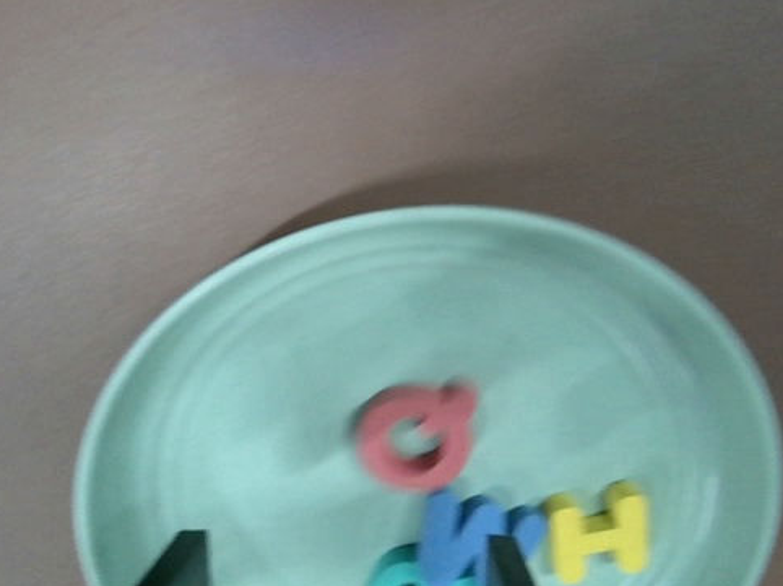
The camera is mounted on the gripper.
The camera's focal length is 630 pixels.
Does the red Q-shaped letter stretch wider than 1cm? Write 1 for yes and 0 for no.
1
